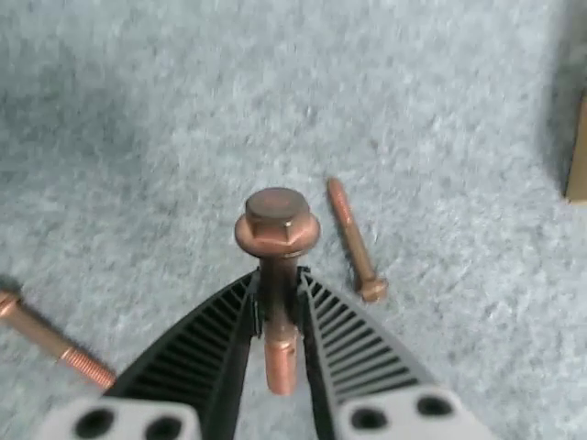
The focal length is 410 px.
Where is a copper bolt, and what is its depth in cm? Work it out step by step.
Pixel: (371, 288)
Opposite edges: (327, 189), (378, 299)
Size in the image = √((378 − 327)² + (299 − 189)²) = 121 px
Actual size ≈ 7.1 cm
Distance from the camera = focal length × actual size / size in the image = 410 × 7.1 / 121 = 24.1 cm
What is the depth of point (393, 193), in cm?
26.1
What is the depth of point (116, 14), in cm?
24.0
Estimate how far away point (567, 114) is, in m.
0.290
